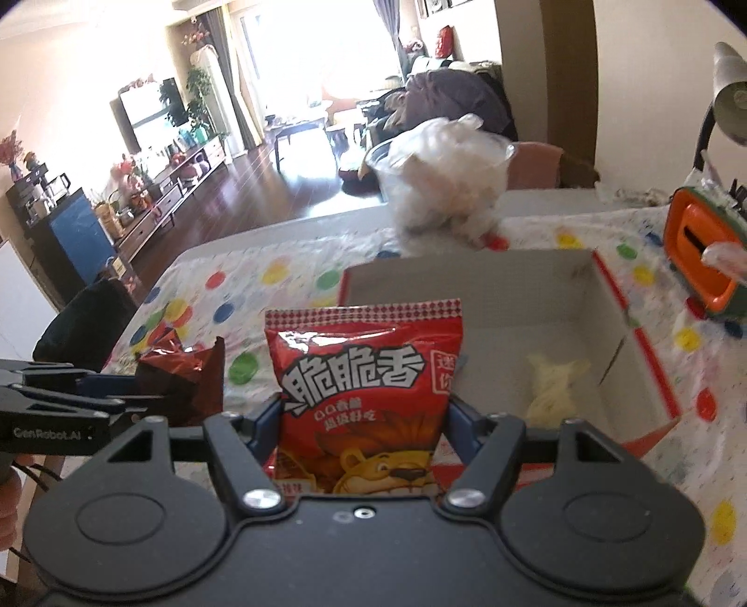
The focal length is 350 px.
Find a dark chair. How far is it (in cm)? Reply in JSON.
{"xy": [84, 322], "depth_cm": 63.2}
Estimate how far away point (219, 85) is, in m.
3.510
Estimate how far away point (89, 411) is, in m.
0.112
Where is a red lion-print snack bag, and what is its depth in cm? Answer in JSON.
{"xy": [364, 397], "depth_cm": 12.5}
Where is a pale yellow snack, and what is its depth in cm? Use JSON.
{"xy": [550, 388], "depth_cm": 28.1}
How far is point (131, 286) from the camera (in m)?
2.071
